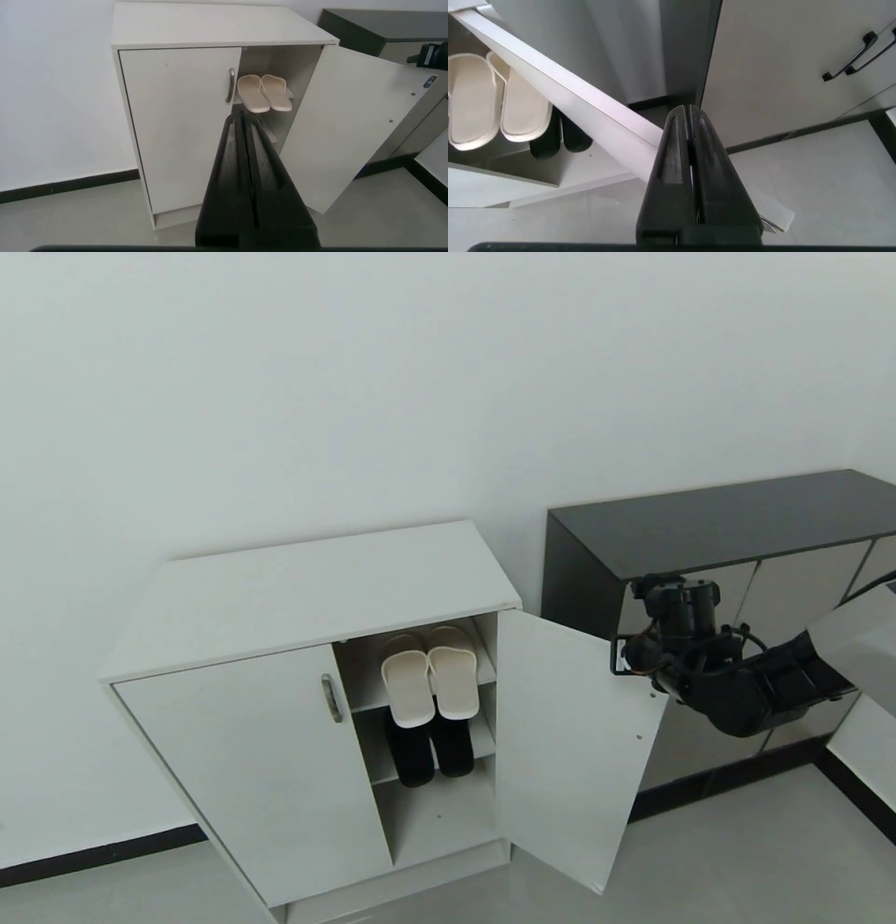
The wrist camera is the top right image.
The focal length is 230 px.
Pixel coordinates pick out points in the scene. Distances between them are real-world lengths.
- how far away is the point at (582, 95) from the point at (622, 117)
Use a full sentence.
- The point at (622, 117) and the point at (582, 95) sit about 35 mm from each other.
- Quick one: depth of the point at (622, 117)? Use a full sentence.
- The distance between the lens and the point at (622, 117) is 138 mm.
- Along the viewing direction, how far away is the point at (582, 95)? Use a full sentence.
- Looking through the camera, the point at (582, 95) is about 150 mm away.
